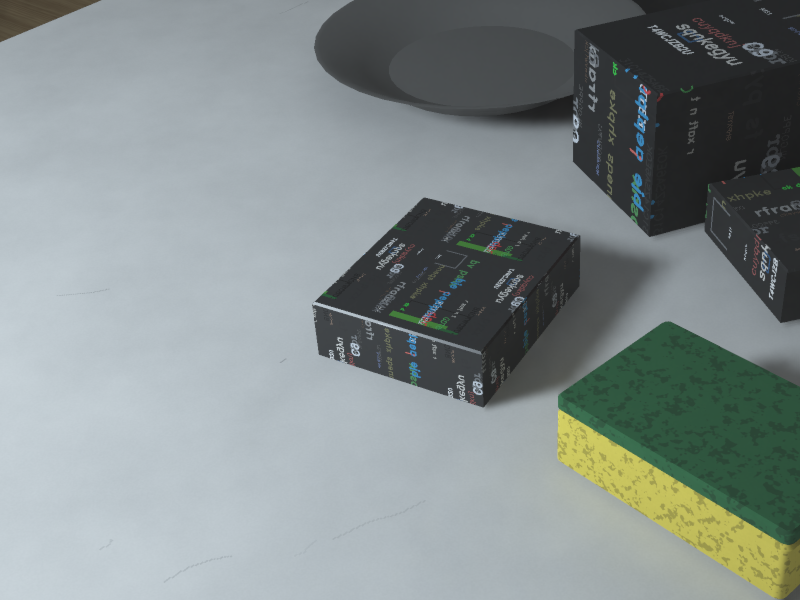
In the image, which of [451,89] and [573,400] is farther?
[451,89]

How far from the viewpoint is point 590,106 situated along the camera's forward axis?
0.592 m

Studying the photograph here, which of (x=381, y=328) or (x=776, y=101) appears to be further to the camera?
(x=776, y=101)

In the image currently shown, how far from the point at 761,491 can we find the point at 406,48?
427 millimetres

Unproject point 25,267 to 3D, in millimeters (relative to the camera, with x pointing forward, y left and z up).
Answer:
(586, 176, 15)

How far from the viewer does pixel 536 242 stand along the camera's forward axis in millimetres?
523

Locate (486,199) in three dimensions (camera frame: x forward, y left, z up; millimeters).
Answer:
(607, -42, 49)

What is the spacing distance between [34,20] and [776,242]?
7.481ft

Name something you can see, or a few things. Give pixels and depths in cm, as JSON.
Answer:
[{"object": "plate", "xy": [461, 50], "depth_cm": 73.8}]

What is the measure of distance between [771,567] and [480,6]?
47.3cm

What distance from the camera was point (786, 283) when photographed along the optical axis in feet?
1.632

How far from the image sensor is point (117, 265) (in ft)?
1.908

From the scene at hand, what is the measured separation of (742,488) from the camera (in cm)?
39.3

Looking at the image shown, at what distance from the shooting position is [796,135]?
0.565 m

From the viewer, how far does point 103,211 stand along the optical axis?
2.044ft

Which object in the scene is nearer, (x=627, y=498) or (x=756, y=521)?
(x=756, y=521)

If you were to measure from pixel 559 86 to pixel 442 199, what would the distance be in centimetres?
12.6

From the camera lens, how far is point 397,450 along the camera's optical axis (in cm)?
46.5
